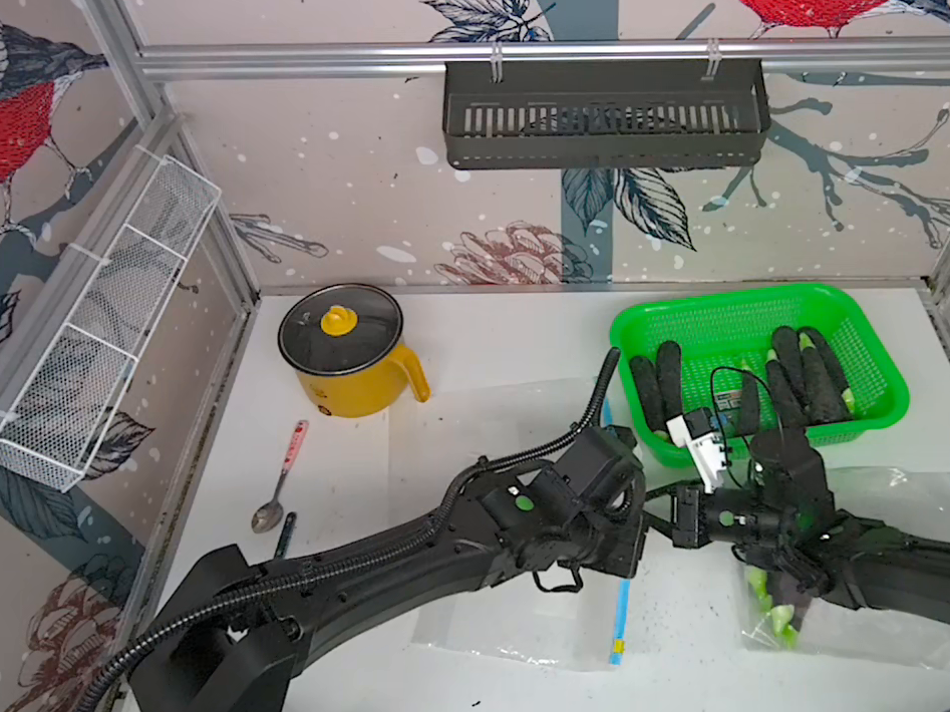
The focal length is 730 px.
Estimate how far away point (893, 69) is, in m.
0.997
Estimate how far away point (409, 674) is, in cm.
85.0
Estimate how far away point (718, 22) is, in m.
0.940
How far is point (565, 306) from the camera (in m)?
1.254
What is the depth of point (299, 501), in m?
0.988
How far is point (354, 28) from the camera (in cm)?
94.5
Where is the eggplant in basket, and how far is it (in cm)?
(831, 397), 101.4 cm
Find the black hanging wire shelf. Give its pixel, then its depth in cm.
(552, 116), 108.3 cm
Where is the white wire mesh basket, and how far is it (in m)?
(71, 387), 0.828 m
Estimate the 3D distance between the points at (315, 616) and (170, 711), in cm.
10.0
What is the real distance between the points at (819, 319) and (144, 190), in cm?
93.5
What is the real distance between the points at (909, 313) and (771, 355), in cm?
31.3
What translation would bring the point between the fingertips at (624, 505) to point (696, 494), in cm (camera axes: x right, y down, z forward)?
6.7, -3.0, -8.6
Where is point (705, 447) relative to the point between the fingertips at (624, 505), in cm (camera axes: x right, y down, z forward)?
8.6, -7.2, -3.9
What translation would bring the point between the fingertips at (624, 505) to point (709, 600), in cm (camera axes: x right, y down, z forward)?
10.9, 12.5, 4.9
